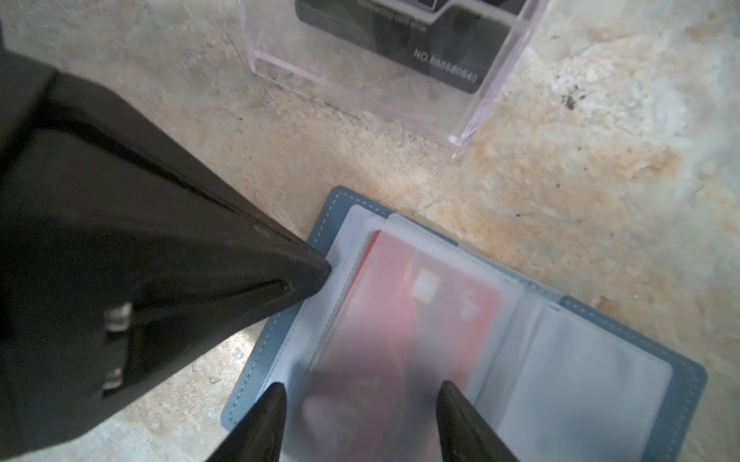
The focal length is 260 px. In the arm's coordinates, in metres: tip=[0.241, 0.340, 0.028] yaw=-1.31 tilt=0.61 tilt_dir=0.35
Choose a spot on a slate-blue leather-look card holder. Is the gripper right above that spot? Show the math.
Slate-blue leather-look card holder: at (332, 208)
Going straight down, the gripper lands at: (354, 394)
Offset right in the image ≈ -0.010 m
Offset up in the image ≈ 0.069 m
Image right, in the arm's axes = (cos(yaw), sin(yaw)) = (cos(-1.31), sin(-1.31)) = (0.258, -0.966)
Image up, in the arm's axes = (-sin(yaw), cos(yaw)) = (0.966, 0.258)
Move = offset right * image right + offset up * image up = -0.010 * (0.258, -0.966) + 0.069 * (0.966, 0.258) = (0.064, 0.027) m
Goal = tip + move = (0.241, 0.340) + (0.064, 0.027) = (0.305, 0.367) m
Length of the move = sqrt(0.064^2 + 0.027^2) = 0.069 m
Lined up (within 0.02 m)? 0.069 >= 0.02, so no
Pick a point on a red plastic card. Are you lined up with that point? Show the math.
Red plastic card: at (404, 320)
Going straight down, the gripper lands at: (354, 394)
Offset right in the image ≈ 0.018 m
Offset up in the image ≈ 0.026 m
Image right, in the arm's axes = (cos(yaw), sin(yaw)) = (cos(-1.31), sin(-1.31)) = (0.258, -0.966)
Image up, in the arm's axes = (-sin(yaw), cos(yaw)) = (0.966, 0.258)
Move = offset right * image right + offset up * image up = 0.018 * (0.258, -0.966) + 0.026 * (0.966, 0.258) = (0.030, -0.011) m
Goal = tip + move = (0.241, 0.340) + (0.030, -0.011) = (0.271, 0.329) m
Length of the move = sqrt(0.030^2 + (-0.011)^2) = 0.032 m
Lined up (within 0.02 m)? 0.032 >= 0.02, so no
